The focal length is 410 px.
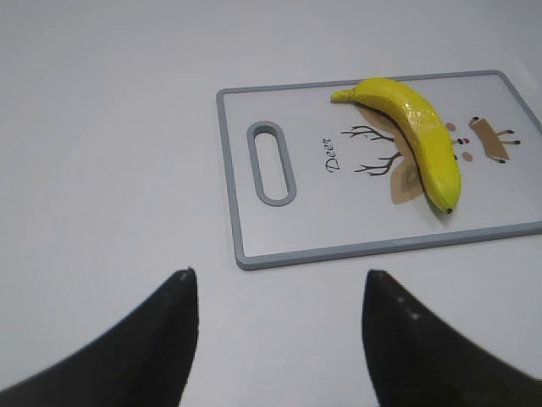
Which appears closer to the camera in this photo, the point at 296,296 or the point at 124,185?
the point at 296,296

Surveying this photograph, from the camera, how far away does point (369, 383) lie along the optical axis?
31.9cm

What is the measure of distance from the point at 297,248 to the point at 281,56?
0.915ft

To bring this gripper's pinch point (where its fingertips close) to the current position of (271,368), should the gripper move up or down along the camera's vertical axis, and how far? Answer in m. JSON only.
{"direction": "down", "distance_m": 0.105}

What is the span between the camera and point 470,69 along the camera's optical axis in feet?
1.754

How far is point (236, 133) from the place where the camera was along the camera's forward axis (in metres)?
0.453

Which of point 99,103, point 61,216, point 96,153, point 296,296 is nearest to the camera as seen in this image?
point 296,296

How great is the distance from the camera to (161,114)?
0.473 metres

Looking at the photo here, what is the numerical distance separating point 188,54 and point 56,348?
368 millimetres

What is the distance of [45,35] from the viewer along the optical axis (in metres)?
0.546

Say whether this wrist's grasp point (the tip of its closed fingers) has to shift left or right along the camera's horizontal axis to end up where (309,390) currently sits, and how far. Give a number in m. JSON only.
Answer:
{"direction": "right", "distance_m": 0.026}

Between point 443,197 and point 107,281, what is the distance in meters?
0.307

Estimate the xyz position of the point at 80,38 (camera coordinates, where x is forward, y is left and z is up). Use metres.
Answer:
(0.545, 0.250, 0.198)

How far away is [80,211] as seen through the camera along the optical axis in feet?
1.298

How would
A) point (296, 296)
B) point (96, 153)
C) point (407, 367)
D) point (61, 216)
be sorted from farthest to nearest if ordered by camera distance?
point (96, 153), point (61, 216), point (296, 296), point (407, 367)

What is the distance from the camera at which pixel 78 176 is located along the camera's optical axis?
1.373 feet

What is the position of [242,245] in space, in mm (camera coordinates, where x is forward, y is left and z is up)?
(375, 27, -49)

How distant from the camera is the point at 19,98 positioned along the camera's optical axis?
1.567ft

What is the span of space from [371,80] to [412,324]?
42.0 cm

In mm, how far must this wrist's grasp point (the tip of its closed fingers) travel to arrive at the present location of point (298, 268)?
255

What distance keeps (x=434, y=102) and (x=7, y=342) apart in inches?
19.05

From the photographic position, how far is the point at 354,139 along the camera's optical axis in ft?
1.487

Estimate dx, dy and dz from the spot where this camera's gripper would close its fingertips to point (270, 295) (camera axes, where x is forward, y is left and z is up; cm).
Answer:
(23.6, 0.4, -5.7)

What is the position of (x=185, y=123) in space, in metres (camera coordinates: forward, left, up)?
(0.465, 0.098, 0.075)

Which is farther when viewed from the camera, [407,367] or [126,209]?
[126,209]

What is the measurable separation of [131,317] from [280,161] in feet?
1.163
